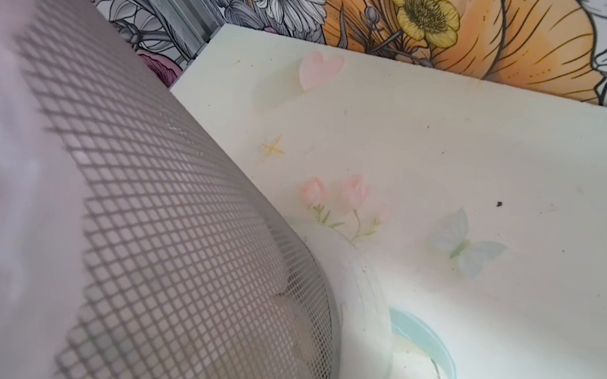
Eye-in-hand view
In terms of distance from the camera, does the spot at (500, 241) exceed the spot at (524, 100)?
(a) No
(b) Yes
(a) No
In the actual world, the spot at (452, 220) is how far from the spot at (287, 180)?
(a) 14.0cm
(b) 7.5cm
(a) 14.0cm
quick check: the spot at (588, 199) or the spot at (287, 180) closer to cam?
(a) the spot at (287, 180)
(b) the spot at (588, 199)
(b) the spot at (588, 199)
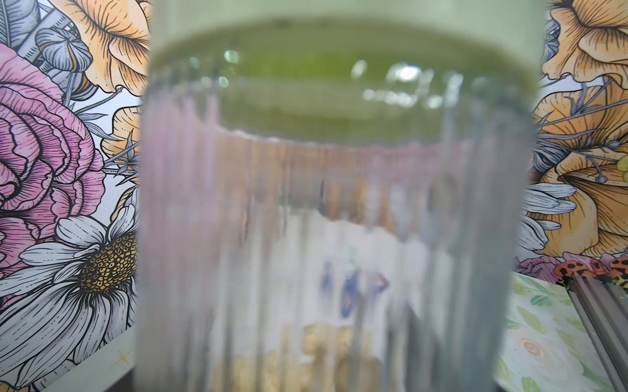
In terms of distance from the camera, does the spot at (566, 63) exceed the spot at (519, 370)?
(a) Yes
(b) No
(a) Yes
In the actual world, the spot at (120, 176) is how far from the spot at (91, 205)?
(a) 2.6cm
(b) 12.2cm
(c) 26.8cm
(d) 5.6cm
(d) 5.6cm
quick check: the spot at (117, 330) or the spot at (91, 205) closer to cam?
(a) the spot at (91, 205)
(b) the spot at (117, 330)
(a) the spot at (91, 205)
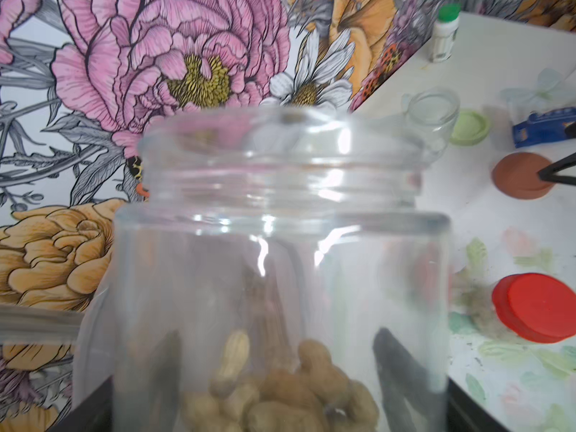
In terms of distance from the camera, does the spot at (322, 43) exceed the spot at (62, 157)?
(a) Yes
(b) No
(a) Yes
In the actual world, the spot at (536, 380) is how far from the spot at (549, 186)?
(a) 13.4cm
(b) 28.8cm
(b) 28.8cm
quick check: the spot at (536, 380) or the spot at (549, 186) closer to cam?
(a) the spot at (536, 380)
(b) the spot at (549, 186)
(a) the spot at (536, 380)
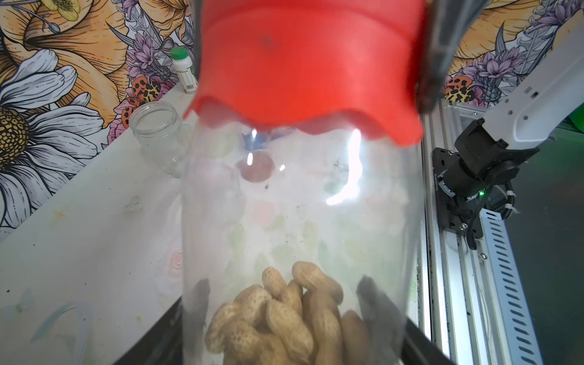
In terms of distance from the camera, does the spot at (164, 75) exceed the spot at (53, 99)?
(a) No
(b) Yes
(b) Yes
In the actual world, the spot at (432, 321) is how far from the spot at (53, 99)?
(a) 151.9cm
(b) 75.8cm
(b) 75.8cm
quick check: the spot at (155, 230) or the spot at (432, 321) closer to cam?
(a) the spot at (155, 230)
(b) the spot at (432, 321)
(b) the spot at (432, 321)
